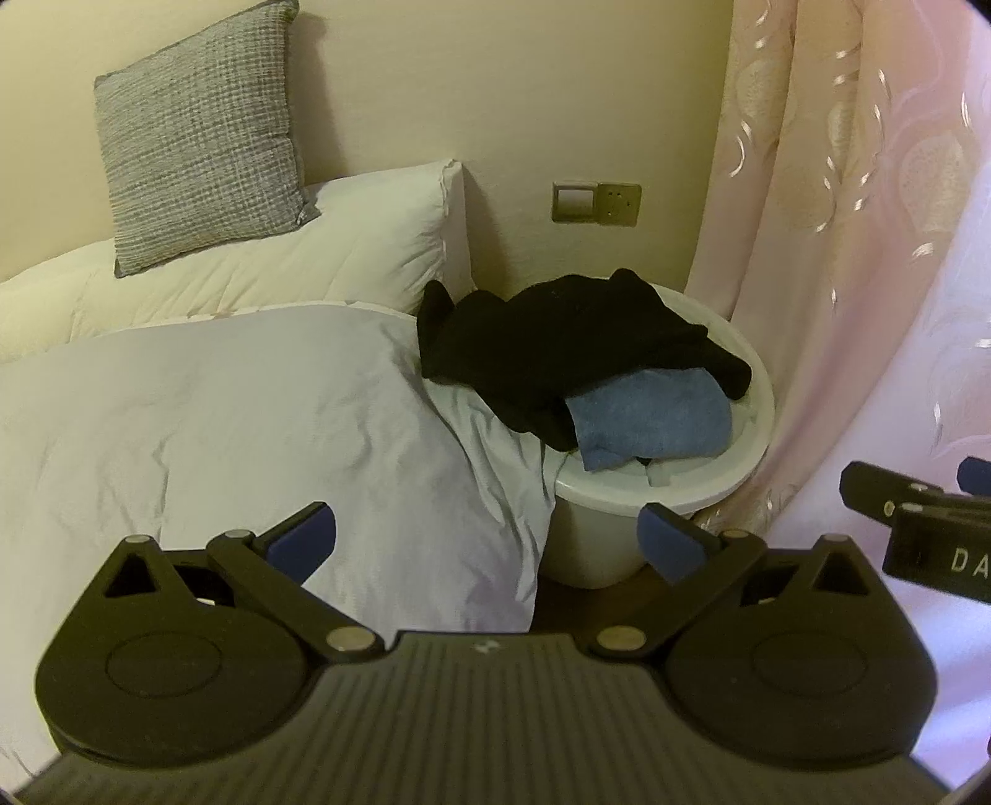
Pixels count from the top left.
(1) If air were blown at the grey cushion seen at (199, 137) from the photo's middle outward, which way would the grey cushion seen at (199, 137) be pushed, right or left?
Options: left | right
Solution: left
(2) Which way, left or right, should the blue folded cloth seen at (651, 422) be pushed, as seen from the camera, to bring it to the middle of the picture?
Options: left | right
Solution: left
